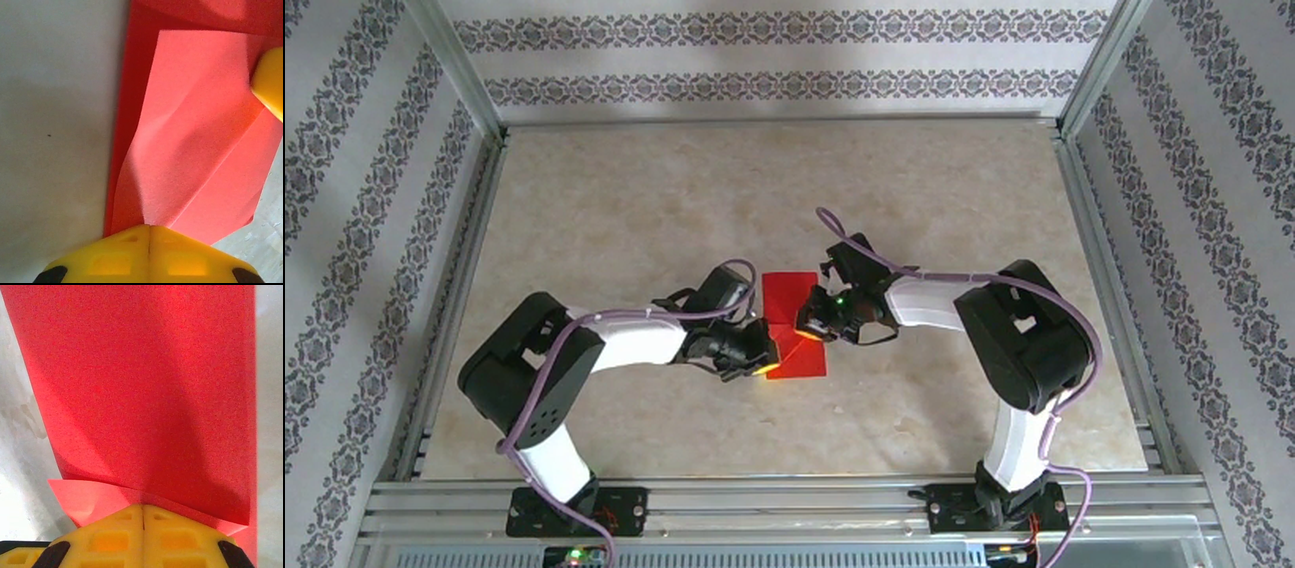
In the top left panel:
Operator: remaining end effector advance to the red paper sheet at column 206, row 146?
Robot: 1.4 centimeters
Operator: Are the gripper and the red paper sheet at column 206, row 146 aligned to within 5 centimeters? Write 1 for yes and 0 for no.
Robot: 1
